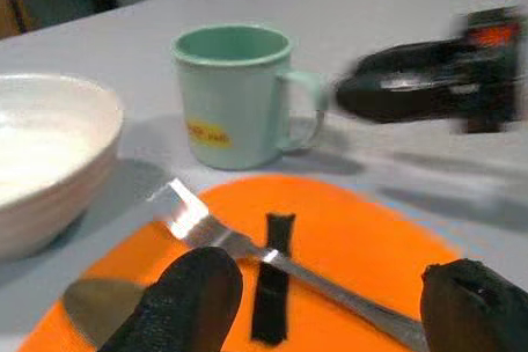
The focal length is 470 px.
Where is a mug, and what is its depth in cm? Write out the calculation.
Location: (234, 71)
Edges: (183, 105), (323, 81)
Size in pixels = sqrt((323 - 183)^2 + (105 - 81)^2) = 142 px
True size: about 9.5 cm
Distance from the camera = focal length * true size / size in pixels = 470 * 9.5 / 142 = 31.4 cm
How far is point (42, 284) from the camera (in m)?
0.260
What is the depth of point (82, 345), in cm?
21.6
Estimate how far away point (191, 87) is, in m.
0.308
